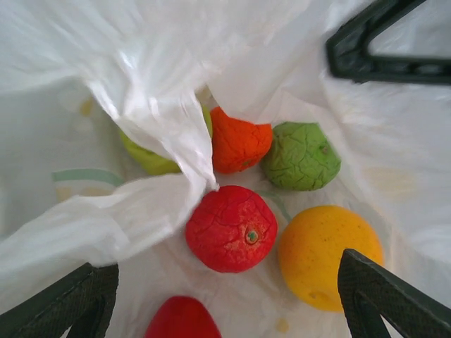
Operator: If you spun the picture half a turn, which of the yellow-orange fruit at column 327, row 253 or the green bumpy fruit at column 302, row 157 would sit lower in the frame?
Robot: The green bumpy fruit
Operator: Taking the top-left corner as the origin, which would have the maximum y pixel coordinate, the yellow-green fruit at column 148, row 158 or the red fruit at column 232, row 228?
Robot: The red fruit
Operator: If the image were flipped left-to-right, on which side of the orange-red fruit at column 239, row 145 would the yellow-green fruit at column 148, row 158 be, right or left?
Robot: Right
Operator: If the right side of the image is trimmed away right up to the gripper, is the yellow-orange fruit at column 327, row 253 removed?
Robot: Yes
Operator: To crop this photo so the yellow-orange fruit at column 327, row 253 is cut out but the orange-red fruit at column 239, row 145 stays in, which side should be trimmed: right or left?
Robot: Right
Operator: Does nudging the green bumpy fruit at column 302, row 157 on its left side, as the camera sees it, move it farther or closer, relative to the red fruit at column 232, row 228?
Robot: Farther
